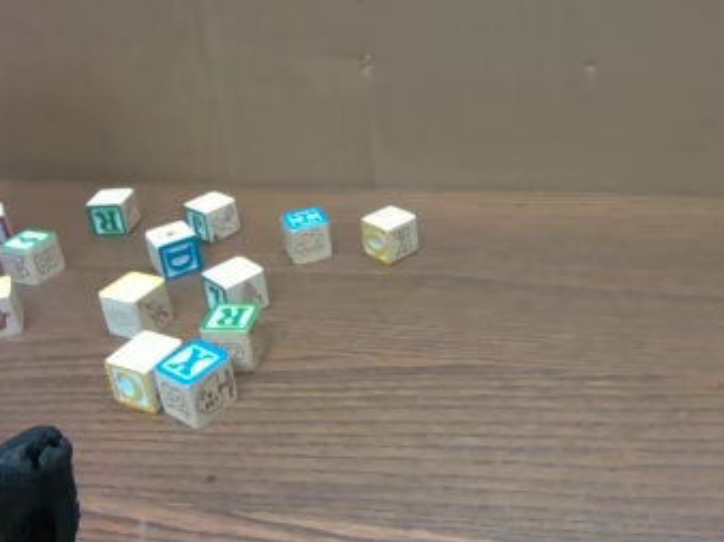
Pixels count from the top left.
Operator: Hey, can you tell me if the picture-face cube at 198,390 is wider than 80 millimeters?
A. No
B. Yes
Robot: A
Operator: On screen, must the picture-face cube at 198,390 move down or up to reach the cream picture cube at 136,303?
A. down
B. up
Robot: B
